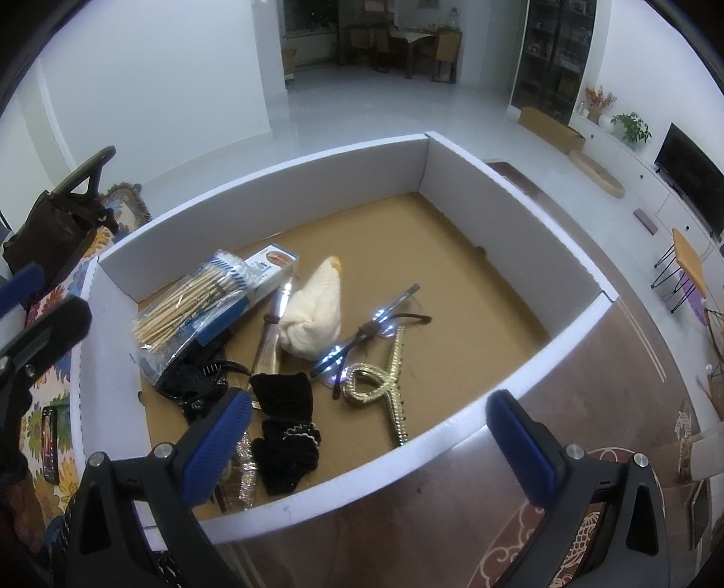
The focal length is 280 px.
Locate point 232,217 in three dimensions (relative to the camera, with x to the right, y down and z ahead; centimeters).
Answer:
(-15.0, -10.3, 27.5)

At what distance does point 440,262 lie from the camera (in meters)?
0.313

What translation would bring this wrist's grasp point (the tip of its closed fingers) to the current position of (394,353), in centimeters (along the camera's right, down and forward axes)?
(2.4, 0.3, 11.9)

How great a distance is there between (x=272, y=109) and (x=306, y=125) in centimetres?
72.4

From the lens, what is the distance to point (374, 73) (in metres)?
2.669

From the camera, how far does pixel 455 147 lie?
291 mm

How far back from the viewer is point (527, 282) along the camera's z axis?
269 mm

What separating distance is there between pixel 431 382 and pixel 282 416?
0.131 m

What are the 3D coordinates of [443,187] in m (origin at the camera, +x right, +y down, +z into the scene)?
(0.101, -0.159, 0.331)

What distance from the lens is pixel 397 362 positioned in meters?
0.243

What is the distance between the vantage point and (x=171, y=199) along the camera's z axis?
1354 millimetres

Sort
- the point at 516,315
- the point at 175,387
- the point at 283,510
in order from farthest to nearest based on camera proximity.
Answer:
the point at 516,315 > the point at 175,387 > the point at 283,510

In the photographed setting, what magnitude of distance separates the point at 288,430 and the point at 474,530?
180 millimetres

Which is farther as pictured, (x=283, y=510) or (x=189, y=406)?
(x=189, y=406)

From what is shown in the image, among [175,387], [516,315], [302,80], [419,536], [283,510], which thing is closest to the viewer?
[283,510]

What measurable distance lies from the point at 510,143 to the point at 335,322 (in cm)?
228.8

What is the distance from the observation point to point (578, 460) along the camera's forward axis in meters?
0.050

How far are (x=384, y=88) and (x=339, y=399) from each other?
3194mm

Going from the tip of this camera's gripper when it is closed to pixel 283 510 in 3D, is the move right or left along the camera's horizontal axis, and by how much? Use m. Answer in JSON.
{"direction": "left", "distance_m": 0.042}

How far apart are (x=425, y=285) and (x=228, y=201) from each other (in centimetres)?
23.5

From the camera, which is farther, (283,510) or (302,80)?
(302,80)

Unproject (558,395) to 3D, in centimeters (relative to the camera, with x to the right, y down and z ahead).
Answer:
(19.9, 9.0, 22.9)

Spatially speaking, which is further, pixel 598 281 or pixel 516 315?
pixel 516 315

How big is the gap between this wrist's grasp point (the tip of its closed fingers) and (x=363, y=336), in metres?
0.125

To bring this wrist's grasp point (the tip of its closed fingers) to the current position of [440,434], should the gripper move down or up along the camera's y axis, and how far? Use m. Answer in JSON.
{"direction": "down", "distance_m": 0.028}

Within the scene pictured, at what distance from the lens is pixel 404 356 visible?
0.253 m

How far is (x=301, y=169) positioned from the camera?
27.7 centimetres
